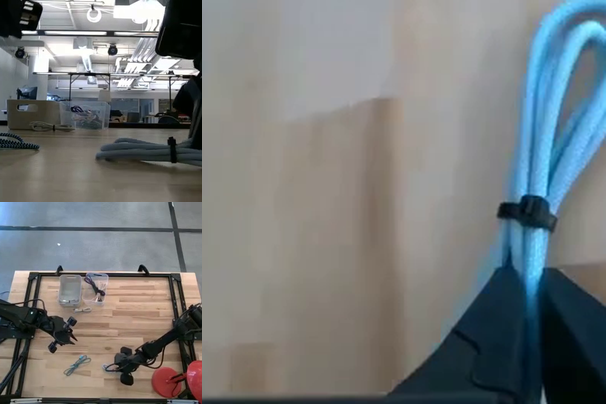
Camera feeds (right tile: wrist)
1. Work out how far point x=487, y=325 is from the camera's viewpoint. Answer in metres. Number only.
0.076
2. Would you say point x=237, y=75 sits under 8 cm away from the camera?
no
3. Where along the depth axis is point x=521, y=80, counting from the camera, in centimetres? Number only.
12.2
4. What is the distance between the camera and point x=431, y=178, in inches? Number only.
5.1
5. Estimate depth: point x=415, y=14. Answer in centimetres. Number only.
14.3
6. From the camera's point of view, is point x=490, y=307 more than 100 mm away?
no
